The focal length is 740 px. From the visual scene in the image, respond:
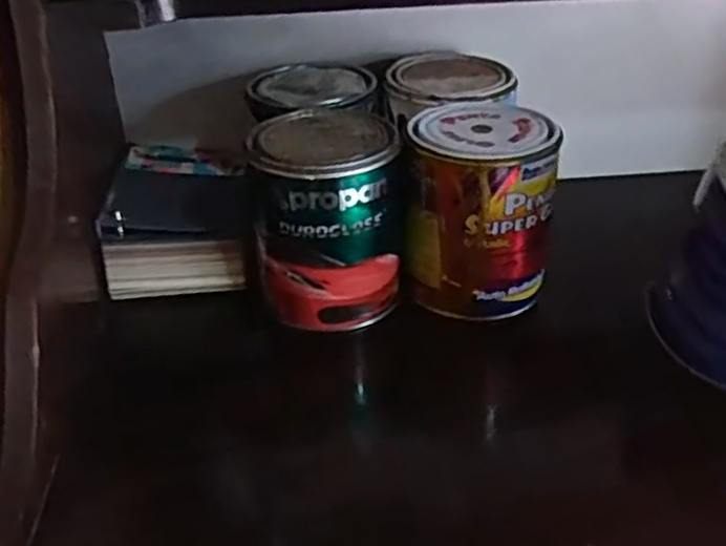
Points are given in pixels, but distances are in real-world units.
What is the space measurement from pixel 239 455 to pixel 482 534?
0.212 metres

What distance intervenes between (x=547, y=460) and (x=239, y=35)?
463 millimetres

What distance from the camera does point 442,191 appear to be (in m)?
0.496

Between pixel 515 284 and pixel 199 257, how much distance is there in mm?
240

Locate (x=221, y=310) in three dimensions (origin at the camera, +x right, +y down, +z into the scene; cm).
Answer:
(-11.8, 3.1, 61.3)

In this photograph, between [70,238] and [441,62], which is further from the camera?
[441,62]

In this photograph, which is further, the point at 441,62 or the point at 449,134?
the point at 441,62

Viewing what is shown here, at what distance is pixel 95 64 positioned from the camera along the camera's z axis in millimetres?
625

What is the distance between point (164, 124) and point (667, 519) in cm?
54.7

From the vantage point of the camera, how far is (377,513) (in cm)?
60.9

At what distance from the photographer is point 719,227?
38.8 centimetres

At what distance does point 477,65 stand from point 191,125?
264 mm

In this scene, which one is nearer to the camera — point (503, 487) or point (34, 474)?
point (34, 474)

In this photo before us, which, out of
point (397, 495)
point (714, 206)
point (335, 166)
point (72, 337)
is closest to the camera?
point (714, 206)

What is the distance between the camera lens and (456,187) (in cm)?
48.9

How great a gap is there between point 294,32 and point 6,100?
279 mm

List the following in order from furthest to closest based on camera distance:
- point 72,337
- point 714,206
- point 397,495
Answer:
point 397,495, point 72,337, point 714,206

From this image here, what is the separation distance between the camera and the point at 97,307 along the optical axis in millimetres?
549

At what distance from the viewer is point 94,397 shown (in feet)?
1.727

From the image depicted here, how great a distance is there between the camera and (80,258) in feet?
1.794

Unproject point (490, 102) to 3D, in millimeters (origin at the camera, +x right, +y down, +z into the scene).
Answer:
(97, -129, 558)

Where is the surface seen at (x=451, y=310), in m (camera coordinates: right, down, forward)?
(0.065, 0.027, 0.538)

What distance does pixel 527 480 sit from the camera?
2.045ft
